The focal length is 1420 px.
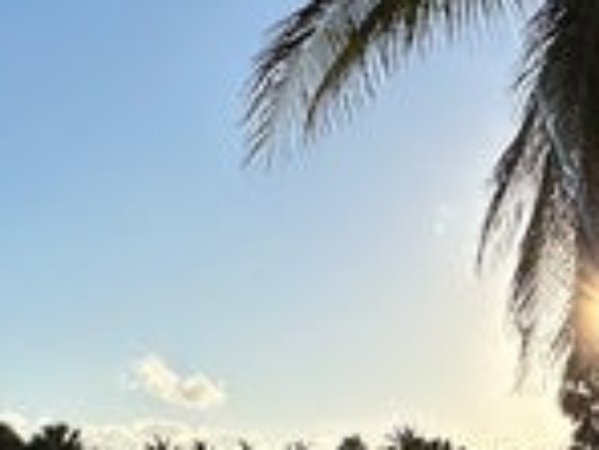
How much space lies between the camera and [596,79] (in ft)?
27.0

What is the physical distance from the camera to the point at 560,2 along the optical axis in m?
8.88

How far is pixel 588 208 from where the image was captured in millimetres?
8689

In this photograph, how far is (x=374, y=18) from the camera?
30.8ft

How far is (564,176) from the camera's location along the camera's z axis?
971 cm
